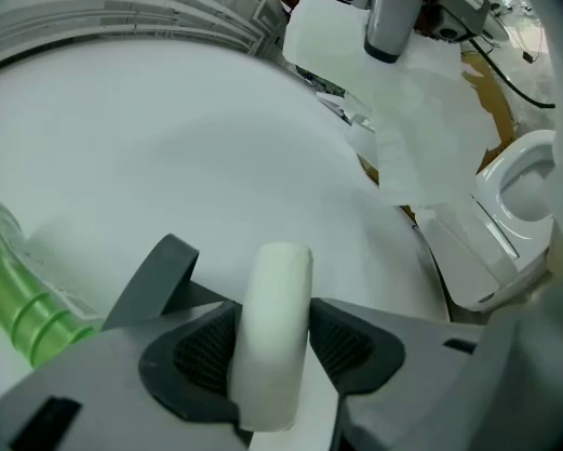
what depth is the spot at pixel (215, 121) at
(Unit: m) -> 0.303
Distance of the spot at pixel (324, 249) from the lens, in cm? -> 27.4
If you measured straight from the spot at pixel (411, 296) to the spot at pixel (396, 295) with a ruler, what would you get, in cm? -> 10.8
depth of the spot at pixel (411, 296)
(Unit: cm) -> 37.5
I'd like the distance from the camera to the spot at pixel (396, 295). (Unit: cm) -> 33.1
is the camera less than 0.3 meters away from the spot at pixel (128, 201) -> yes
